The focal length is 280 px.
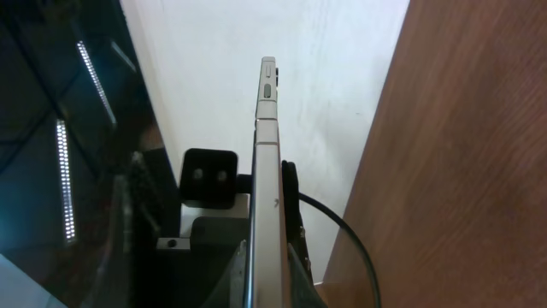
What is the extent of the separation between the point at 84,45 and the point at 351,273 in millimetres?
2247

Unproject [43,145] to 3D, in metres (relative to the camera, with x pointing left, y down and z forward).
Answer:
(1.487, -0.047, 1.791)

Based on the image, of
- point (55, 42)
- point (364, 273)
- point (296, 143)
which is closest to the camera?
point (296, 143)

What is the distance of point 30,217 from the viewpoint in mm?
1774

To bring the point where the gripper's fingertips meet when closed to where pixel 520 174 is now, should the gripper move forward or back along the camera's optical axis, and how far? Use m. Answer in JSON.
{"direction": "forward", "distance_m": 0.173}

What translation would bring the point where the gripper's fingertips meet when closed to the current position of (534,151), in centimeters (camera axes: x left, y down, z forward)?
(-24.3, -3.7, 15.8)

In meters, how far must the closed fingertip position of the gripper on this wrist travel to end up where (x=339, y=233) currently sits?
0.732

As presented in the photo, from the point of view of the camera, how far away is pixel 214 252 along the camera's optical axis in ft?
0.568

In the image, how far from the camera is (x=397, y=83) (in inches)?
17.45

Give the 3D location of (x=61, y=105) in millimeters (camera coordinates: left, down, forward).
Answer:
(1420, -322, 1866)

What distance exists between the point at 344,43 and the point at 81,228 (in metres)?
2.387

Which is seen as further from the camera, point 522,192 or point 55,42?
point 55,42

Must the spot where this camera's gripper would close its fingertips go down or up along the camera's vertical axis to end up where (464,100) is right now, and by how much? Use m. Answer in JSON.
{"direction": "up", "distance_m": 0.096}

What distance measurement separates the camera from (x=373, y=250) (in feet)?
1.932

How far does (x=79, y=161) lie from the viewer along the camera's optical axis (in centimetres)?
200.8

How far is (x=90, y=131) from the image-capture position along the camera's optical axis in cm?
205.9

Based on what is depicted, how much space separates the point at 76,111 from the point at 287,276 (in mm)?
2364

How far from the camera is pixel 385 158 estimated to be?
0.504 metres

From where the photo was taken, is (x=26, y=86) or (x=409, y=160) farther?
(x=26, y=86)

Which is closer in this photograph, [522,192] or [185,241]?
[185,241]

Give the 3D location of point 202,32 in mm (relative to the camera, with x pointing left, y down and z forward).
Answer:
(92, -163, 374)

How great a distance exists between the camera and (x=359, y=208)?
63.2 cm

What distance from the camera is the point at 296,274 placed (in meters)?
0.068

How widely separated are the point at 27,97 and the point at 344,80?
204.0 centimetres

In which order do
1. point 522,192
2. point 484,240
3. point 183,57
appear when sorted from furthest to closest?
point 183,57
point 484,240
point 522,192

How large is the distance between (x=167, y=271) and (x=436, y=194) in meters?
0.367

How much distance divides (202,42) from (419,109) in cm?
32.2
